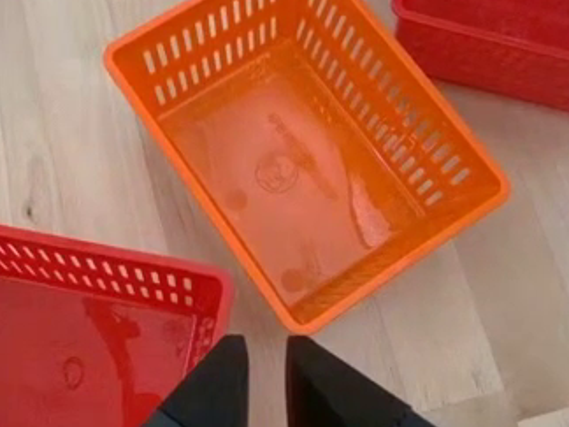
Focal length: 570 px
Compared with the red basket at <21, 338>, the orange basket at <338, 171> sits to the right in the photo.
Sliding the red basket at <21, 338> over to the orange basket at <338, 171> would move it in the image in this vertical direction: up.
